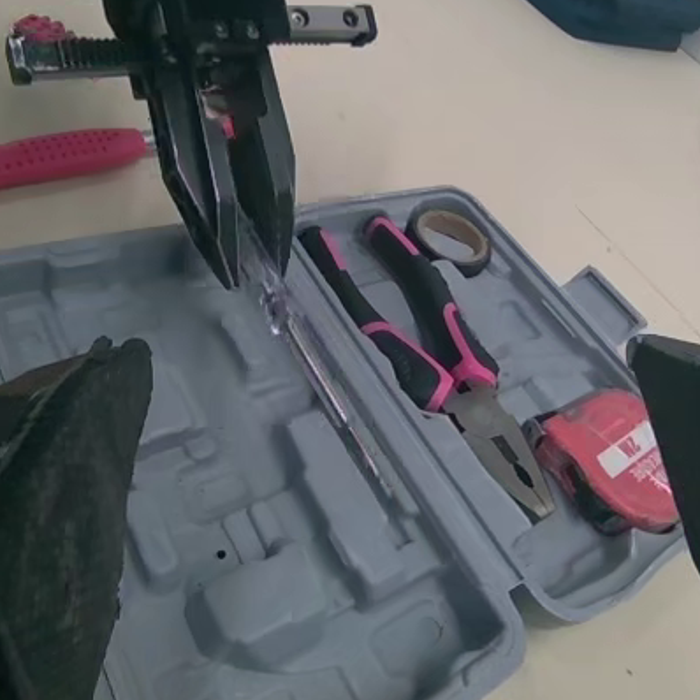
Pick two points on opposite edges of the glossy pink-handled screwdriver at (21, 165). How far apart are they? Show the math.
True span ≈ 1.9 cm
Edges: (18, 142), (24, 185)
Span in pixels = √((24 - 18)² + (185 - 142)²) = 43 px
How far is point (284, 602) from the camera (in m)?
0.195
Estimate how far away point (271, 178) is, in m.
0.233
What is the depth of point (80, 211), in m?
0.292
